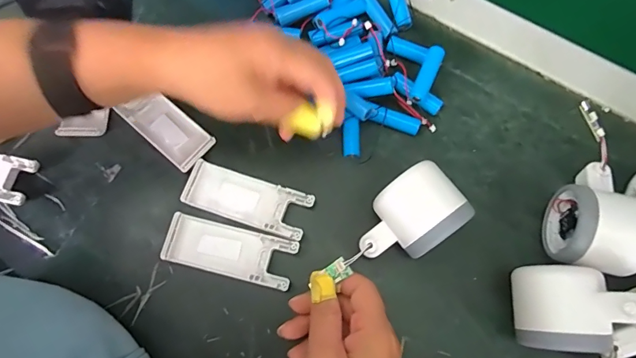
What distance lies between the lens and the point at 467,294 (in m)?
0.331

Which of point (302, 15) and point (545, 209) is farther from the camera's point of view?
point (302, 15)

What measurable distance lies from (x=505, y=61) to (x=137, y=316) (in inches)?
15.27

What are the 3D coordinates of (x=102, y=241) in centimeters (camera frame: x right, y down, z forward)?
(-18.4, 5.3, 35.6)

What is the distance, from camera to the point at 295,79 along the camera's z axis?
28.1 cm

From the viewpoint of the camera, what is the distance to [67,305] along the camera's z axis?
0.932ft

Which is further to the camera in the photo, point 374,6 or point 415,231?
point 374,6

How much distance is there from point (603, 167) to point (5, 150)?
0.501 meters

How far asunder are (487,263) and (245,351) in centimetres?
20.5

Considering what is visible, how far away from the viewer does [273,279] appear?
0.330m

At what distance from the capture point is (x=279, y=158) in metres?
0.371

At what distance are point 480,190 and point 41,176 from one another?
381mm

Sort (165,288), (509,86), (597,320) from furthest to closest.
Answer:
1. (509,86)
2. (165,288)
3. (597,320)

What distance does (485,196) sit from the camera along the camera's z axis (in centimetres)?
35.2

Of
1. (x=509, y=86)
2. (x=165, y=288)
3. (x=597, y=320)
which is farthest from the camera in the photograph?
(x=509, y=86)

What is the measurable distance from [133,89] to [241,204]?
0.126m

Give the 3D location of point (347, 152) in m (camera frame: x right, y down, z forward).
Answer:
(0.025, -0.023, 0.354)

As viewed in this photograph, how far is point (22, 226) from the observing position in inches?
13.97

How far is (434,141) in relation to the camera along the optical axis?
0.366 m

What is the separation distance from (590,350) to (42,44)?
0.398 metres

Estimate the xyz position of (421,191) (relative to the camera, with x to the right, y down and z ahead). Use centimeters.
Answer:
(7.4, 0.9, 30.0)

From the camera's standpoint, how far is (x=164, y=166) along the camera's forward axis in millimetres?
378

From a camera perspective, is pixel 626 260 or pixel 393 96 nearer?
pixel 626 260
